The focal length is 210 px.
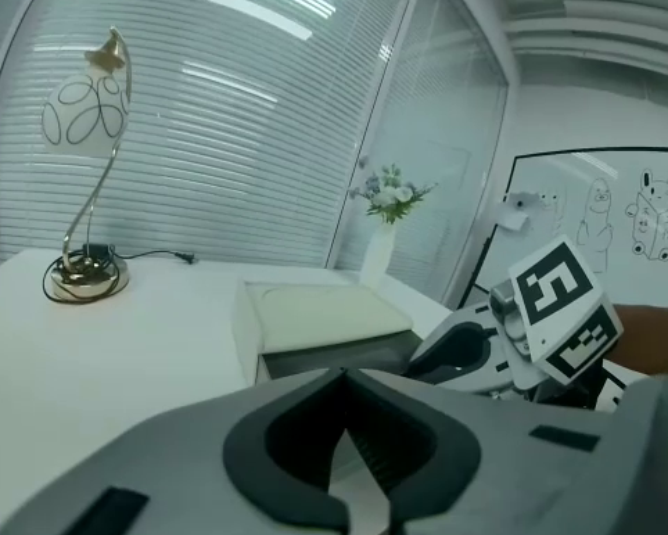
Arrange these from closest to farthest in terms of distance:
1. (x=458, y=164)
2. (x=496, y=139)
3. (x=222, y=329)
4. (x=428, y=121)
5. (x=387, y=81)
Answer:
(x=222, y=329) < (x=387, y=81) < (x=428, y=121) < (x=458, y=164) < (x=496, y=139)

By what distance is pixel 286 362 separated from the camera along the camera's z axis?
0.635 feet

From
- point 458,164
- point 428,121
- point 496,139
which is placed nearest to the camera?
point 428,121

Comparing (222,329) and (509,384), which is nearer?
(509,384)

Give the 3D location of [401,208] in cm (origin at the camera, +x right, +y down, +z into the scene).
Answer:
(17.1, -15.1, 50.8)

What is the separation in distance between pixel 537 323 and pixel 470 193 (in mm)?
1318

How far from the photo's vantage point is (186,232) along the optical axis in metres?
0.479

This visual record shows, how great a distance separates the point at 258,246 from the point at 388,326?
0.458 meters

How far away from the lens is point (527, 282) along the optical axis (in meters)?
0.132

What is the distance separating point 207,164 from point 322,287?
1.384 feet

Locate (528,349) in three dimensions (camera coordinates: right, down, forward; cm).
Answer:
(15.1, 6.5, 11.9)

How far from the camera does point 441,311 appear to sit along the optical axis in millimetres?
644

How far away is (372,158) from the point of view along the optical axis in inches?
26.40

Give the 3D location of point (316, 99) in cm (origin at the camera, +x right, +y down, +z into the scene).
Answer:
(-5.5, -48.4, 50.5)

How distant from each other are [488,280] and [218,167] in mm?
1430

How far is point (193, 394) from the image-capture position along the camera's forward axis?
18.9 cm

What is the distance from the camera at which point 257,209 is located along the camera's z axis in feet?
1.830

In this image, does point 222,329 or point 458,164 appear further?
point 458,164

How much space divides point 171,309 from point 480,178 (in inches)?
62.88

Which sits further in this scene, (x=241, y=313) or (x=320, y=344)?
(x=241, y=313)

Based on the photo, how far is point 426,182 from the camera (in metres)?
0.860

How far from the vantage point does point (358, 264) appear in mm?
832

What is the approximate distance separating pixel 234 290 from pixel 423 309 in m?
0.537
